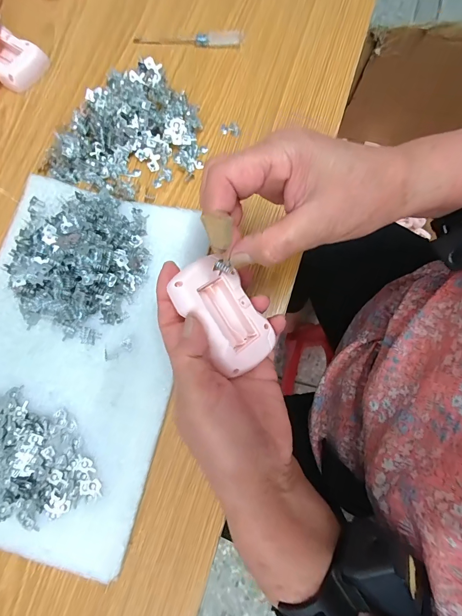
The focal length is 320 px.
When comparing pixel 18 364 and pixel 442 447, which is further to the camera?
pixel 18 364

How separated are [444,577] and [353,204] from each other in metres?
0.224

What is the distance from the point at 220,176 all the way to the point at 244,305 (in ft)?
0.313

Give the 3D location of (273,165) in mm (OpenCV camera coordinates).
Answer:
(23, -79, 179)

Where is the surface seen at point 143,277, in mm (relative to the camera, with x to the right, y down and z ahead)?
(-79, -27, 289)

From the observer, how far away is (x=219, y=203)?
185mm

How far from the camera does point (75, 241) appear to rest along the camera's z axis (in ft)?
0.893

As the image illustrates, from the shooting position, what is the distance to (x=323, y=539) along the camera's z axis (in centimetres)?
21.5

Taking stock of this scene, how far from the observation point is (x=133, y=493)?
25.6cm

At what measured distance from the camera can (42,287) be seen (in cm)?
27.4

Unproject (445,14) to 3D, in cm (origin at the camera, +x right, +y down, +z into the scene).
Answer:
(100.4, -137.7, 151.4)

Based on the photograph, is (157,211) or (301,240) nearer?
(301,240)

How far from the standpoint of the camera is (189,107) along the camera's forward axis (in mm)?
324

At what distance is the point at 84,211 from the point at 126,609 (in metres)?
0.324

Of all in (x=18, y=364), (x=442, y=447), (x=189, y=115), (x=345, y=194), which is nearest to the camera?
(x=345, y=194)

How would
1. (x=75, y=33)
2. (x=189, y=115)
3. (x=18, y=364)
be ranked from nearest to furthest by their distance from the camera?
(x=18, y=364)
(x=189, y=115)
(x=75, y=33)

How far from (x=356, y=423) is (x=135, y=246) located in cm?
27.0

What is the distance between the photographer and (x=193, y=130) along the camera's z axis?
326 mm

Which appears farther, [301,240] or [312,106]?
[312,106]

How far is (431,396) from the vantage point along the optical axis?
0.236 metres

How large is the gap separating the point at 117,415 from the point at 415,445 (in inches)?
9.03

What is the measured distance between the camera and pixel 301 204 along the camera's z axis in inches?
7.56

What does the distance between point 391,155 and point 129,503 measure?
0.313 m
